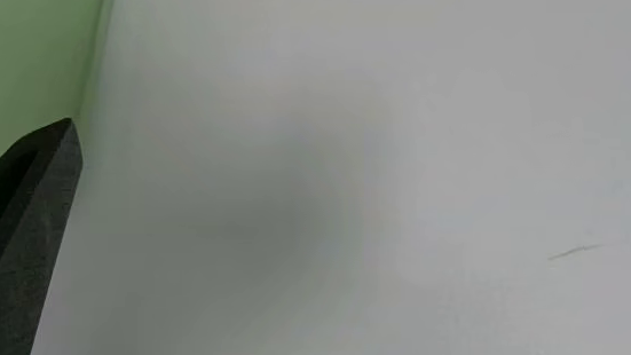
How far is pixel (612, 136) from where the picture was taken? Use inches.

Approximately 12.3 inches.

For this image, determine the depth of pixel (349, 220). Use inches.

Approximately 11.7 inches.

What's the distance between pixel (612, 136) and pixel (152, 50)? Use inches.

Approximately 7.7 inches.

